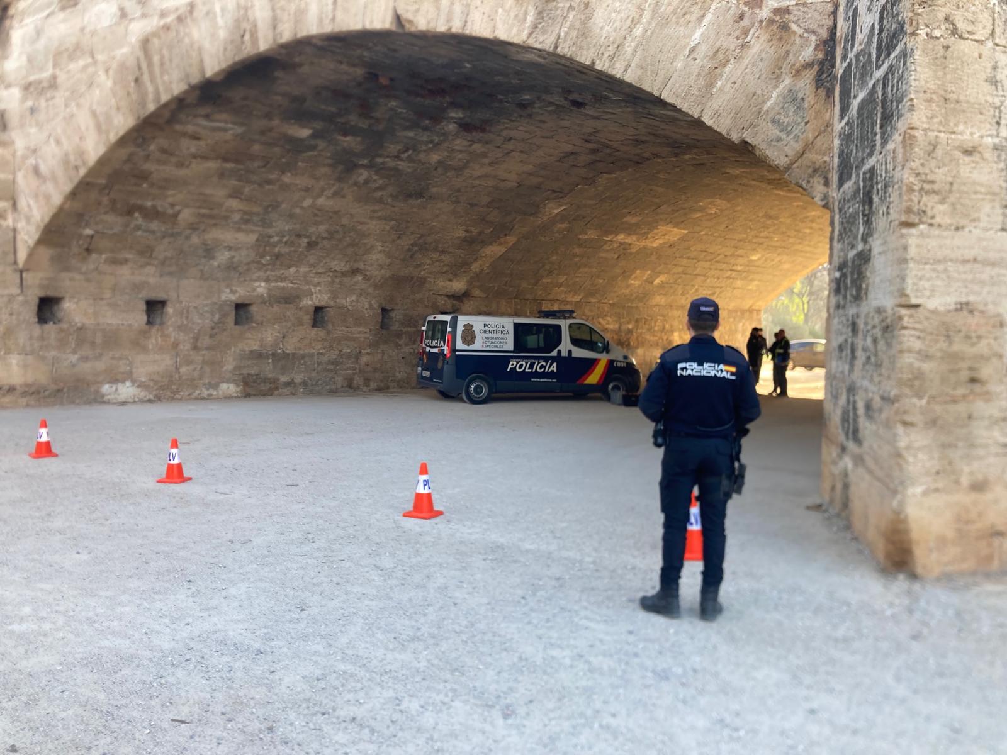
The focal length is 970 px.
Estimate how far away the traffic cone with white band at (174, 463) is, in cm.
814.1
